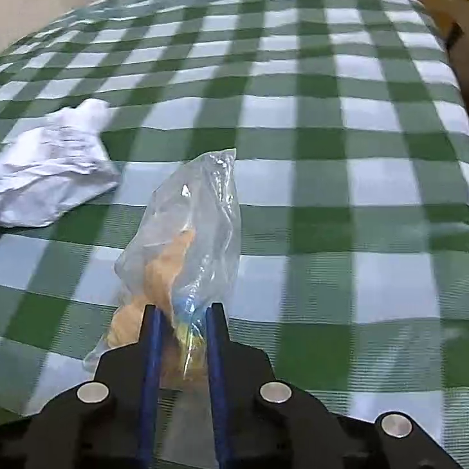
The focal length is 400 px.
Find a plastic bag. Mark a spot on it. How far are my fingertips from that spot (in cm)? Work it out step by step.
Where the fingertips would meet: pixel (184, 332), depth ≈ 12.9 cm
Plastic bag: pixel (181, 263), depth ≈ 12.0 cm
Ahead = object depth − fingertip depth = 12.0 − 12.9 = -0.9 cm
Right of the fingertips ≈ -0.1 cm
Down from the fingertips ≈ -2.4 cm
Distance = √(ahead² + right² + down²) = √((-0.9)² + (-0.1)² + (-2.4)²) = 2.6 cm
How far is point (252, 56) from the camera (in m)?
0.283
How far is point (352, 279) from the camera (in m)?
0.142
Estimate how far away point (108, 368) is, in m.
0.089
